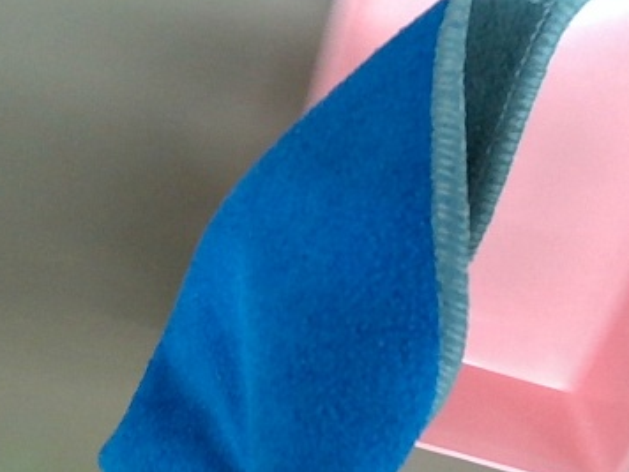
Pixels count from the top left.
Query: distance from camera to the pink bin located at (628,175)? [inches]
If something is missing from the image, reply 'not visible'.
Result: 16.9 in
Query: what is distance of the blue cloth located at (311,354) to the camera
[inches]
If something is missing from the image, reply 'not visible'.
Result: 5.3 in
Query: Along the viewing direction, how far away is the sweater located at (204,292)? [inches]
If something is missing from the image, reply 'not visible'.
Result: not visible
Query: in the picture how much farther away pixel (232,115) is than pixel (209,255)
[inches]
Result: 11.0 in
Query: How far is pixel (527,53) from me, looking through this camera? [inches]
Result: 6.1 in
